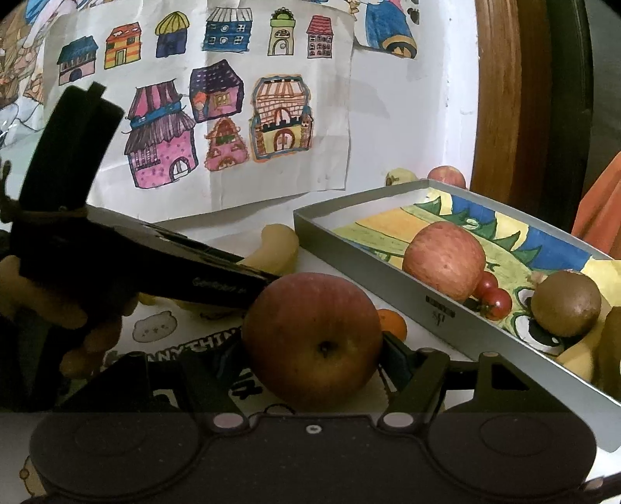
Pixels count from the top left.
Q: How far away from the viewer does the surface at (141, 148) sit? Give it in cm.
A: roughly 24.2 cm
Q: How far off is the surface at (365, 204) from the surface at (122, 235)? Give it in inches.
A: roughly 11.8 in
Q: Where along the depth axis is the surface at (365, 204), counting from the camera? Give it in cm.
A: roughly 35.7 cm
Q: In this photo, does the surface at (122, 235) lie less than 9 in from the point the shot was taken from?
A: yep
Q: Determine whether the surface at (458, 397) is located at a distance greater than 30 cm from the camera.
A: nope
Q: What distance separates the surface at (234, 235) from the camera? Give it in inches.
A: roughly 13.1 in
